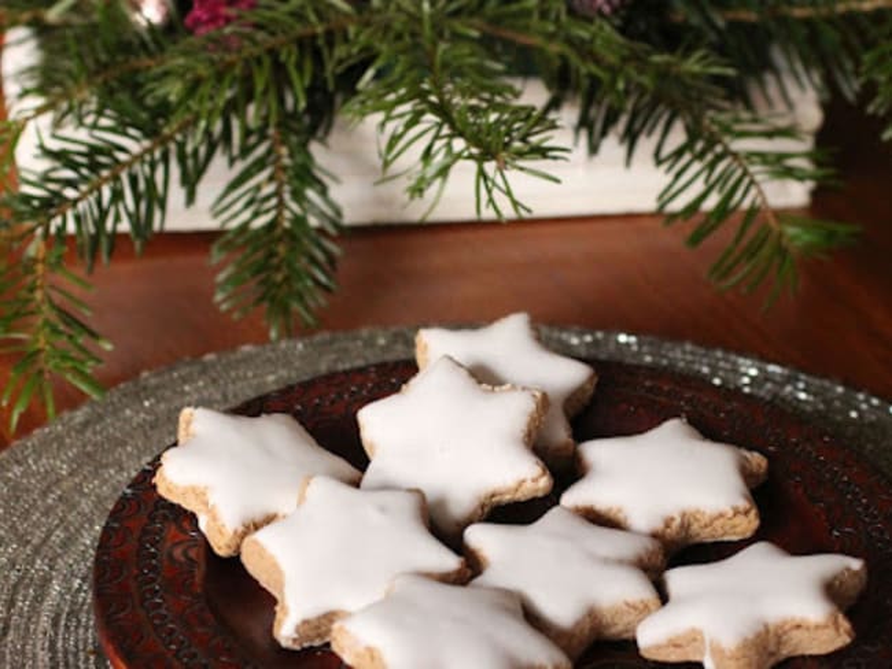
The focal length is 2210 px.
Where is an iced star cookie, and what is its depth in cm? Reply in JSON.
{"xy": [341, 554], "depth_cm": 56.7}
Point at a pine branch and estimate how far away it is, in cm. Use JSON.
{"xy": [276, 232], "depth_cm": 76.6}
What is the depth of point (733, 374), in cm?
74.6
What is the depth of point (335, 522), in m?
0.573
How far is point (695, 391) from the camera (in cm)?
65.6
